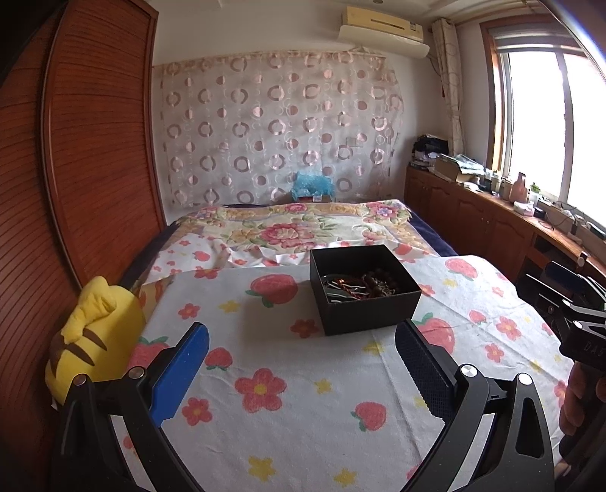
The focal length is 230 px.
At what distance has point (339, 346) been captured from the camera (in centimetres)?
26.9

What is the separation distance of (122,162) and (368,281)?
42.41 inches

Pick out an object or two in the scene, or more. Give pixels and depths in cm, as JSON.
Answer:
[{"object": "bed", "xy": [295, 416], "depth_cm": 19.1}]

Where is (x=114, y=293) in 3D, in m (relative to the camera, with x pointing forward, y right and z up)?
(0.435, -0.468, -0.091)

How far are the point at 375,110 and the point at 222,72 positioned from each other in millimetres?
1422

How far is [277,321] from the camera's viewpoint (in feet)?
1.01

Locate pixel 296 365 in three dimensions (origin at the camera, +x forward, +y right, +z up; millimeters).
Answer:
(246, -6, -123)

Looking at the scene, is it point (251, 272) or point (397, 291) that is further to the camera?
point (251, 272)

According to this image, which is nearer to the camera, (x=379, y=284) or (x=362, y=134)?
(x=379, y=284)

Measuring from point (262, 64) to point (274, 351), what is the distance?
2175 millimetres

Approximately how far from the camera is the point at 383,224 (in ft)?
4.22

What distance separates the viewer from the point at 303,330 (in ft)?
0.96

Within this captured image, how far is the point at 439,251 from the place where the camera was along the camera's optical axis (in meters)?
1.02

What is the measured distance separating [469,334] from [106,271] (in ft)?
3.52

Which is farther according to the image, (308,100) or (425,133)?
(425,133)

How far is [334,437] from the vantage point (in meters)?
0.17

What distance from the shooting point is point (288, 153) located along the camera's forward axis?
194.2cm

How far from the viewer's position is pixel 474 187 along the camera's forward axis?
4.356 ft
